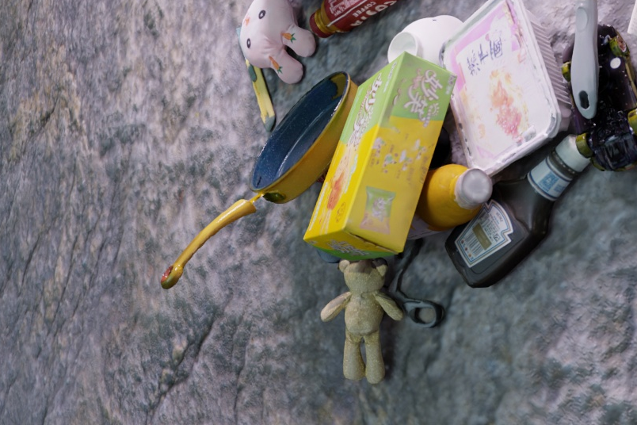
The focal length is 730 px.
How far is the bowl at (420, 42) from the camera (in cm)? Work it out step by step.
Opposite edges: (388, 60), (462, 22)
True span across the view ≈ 10.2 cm
Span in the image = √((462 − 388)² + (60 − 22)²) = 83 px
Distance from the camera = focal length × true span ÷ span in the image = 730 × 10.2 ÷ 83 = 89.7 cm
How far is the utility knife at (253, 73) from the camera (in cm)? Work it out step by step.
Opposite edges: (240, 26), (271, 131)
True span across the view ≈ 17.7 cm
Span in the image = √((271 − 240)² + (131 − 26)²) = 109 px
Distance from the camera = focal length × true span ÷ span in the image = 730 × 17.7 ÷ 109 = 118.5 cm
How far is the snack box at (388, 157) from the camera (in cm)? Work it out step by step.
Opposite edges: (420, 58), (347, 260)
True span across the view ≈ 24.0 cm
Span in the image = √((420 − 347)² + (260 − 58)²) = 215 px
Distance from the camera = focal length × true span ÷ span in the image = 730 × 24.0 ÷ 215 = 81.5 cm
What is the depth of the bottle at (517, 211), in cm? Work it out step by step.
Opposite edges: (585, 134), (458, 273)
True span across the view ≈ 19.9 cm
Span in the image = √((585 − 458)² + (273 − 134)²) = 188 px
Distance from the camera = focal length × true span ÷ span in the image = 730 × 19.9 ÷ 188 = 77.3 cm
